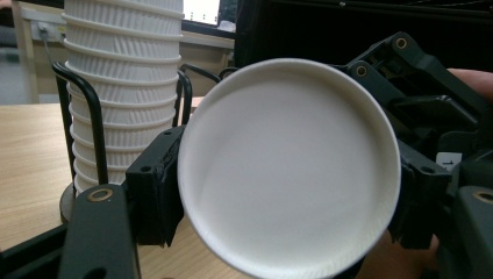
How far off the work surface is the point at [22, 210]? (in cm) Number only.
0.0
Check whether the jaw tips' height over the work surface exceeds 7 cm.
Yes
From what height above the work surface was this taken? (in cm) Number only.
17.5
